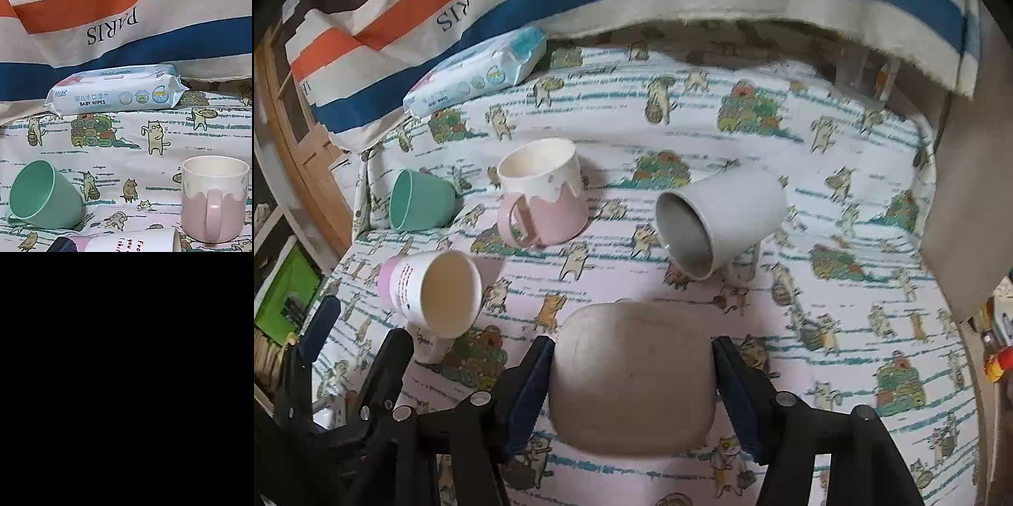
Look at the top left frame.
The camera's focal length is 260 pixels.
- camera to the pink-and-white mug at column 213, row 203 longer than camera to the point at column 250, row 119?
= no
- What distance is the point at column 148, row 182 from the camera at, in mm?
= 387
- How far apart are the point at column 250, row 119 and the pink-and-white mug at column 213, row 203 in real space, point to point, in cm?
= 16.3
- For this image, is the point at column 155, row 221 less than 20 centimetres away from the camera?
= no
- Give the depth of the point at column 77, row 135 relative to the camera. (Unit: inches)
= 15.7
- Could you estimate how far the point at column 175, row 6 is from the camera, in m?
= 0.400
